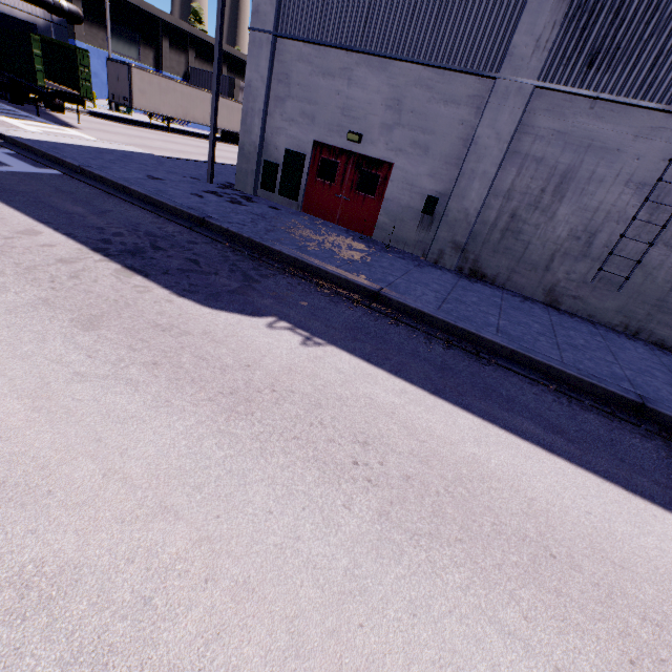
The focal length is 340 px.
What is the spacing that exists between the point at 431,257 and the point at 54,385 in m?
9.93

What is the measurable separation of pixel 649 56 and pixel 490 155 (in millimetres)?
3463

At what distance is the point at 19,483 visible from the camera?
2477 millimetres

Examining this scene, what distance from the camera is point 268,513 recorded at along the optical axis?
9.01ft

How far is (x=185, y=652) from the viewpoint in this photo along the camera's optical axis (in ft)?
6.35

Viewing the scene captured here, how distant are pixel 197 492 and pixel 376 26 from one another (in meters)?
12.3

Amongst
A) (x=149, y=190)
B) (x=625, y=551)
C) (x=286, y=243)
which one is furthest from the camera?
(x=149, y=190)

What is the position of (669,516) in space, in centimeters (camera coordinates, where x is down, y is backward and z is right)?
(209, -390, 387)

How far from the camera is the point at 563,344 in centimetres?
722

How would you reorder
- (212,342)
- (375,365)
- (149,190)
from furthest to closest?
(149,190) > (375,365) > (212,342)

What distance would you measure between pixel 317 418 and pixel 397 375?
168cm

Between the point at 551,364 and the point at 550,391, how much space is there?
57 centimetres

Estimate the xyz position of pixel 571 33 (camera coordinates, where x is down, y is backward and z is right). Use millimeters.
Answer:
(-7075, -7848, 5506)

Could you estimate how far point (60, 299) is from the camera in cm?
454

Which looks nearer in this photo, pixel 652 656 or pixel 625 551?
pixel 652 656

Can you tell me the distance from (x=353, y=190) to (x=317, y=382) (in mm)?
9053

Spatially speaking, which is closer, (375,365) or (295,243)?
(375,365)

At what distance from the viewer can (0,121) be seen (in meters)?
14.5

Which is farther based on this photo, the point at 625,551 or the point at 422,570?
the point at 625,551

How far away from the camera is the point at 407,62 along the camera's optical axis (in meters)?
9.41

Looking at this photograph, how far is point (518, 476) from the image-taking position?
384 centimetres

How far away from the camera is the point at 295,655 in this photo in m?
2.04

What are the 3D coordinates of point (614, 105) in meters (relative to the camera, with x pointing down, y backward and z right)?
(-5.44, -7.93, 6.58)
